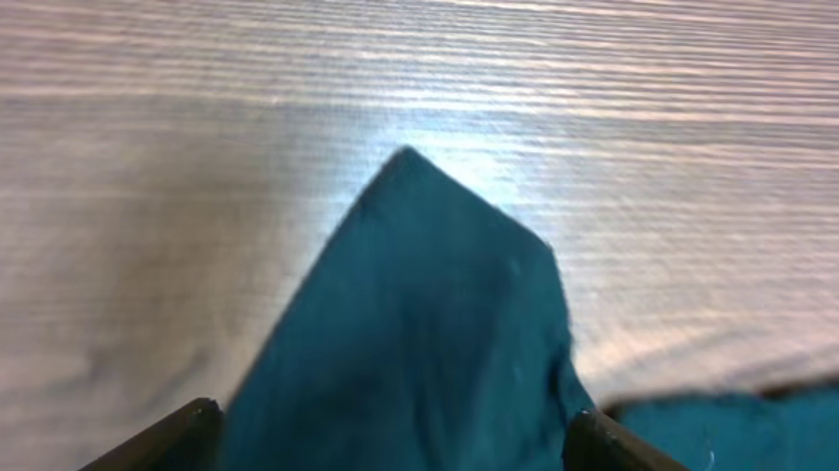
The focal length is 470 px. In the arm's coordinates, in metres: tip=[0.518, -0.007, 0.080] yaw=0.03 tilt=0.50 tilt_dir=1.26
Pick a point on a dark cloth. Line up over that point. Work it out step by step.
Dark cloth: pixel (411, 397)
Going straight down, the gripper lands at: (356, 349)
Gap right in the picture ≈ 0.022 m
Gap up in the picture ≈ -0.019 m
Picture right, in the arm's axes = (cos(yaw), sin(yaw)) = (cos(0.03), sin(0.03)) = (1.000, 0.030)
Picture up, in the arm's axes = (-sin(yaw), cos(yaw)) = (-0.030, 1.000)
Move = gap right × picture right + gap up × picture up = 0.022 × (1.000, 0.030) + (-0.019) × (-0.030, 1.000) = (0.023, -0.018) m
Target = tip + move = (0.518, -0.007) + (0.023, -0.018) = (0.541, -0.025) m
Length of the move = √(0.023² + (-0.018)²) = 0.029 m
Already lined up (within 0.02 m)? 0.029 ≥ 0.02, so no
